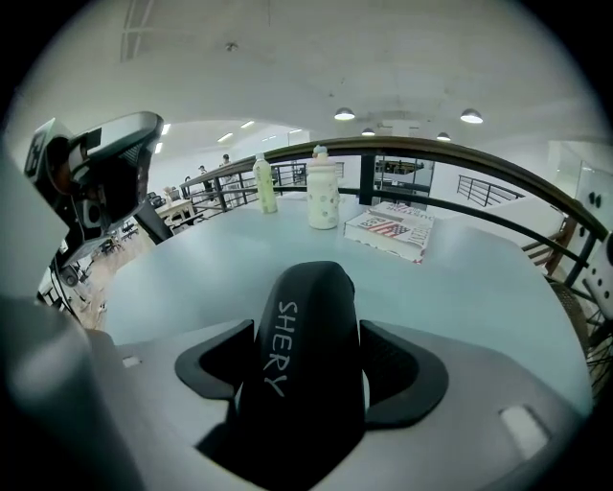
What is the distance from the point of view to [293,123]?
350.3 cm

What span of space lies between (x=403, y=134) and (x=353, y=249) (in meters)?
6.639

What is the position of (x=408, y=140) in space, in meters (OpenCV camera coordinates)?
(0.381, -0.401, 0.397)

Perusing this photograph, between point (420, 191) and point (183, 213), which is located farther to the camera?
point (420, 191)

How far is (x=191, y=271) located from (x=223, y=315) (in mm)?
172

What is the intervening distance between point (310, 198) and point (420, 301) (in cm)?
30.4

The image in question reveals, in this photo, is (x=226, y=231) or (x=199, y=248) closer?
(x=199, y=248)

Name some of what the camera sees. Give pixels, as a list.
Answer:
- glasses case [309,355]

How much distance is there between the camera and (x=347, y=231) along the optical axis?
32.3 centimetres

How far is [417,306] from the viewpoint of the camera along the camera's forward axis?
0.164 m

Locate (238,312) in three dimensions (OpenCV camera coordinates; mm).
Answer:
(-97, 91, 185)

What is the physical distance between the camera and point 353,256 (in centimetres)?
27.0

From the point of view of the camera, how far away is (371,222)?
310 millimetres

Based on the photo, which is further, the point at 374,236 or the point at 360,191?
the point at 360,191

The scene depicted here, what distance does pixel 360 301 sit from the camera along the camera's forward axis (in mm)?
186

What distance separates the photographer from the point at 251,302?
0.651 ft

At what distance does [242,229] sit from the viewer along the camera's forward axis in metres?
0.434

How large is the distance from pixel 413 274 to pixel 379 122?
7358 millimetres
